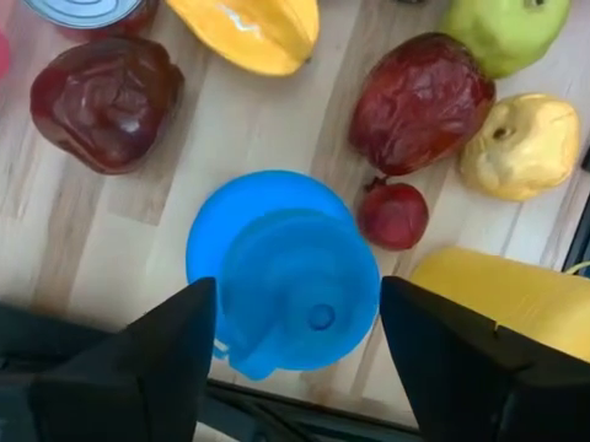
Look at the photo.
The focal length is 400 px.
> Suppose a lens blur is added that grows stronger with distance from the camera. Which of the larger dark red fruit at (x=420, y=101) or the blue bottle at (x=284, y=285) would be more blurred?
the larger dark red fruit
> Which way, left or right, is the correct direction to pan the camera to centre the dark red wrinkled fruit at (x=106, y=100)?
left
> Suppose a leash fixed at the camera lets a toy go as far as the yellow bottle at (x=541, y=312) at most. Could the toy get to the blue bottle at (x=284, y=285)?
yes
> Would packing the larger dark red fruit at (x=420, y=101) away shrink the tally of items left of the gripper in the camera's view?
no
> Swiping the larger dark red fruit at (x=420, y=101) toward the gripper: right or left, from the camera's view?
left
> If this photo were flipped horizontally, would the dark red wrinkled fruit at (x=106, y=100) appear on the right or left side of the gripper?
right
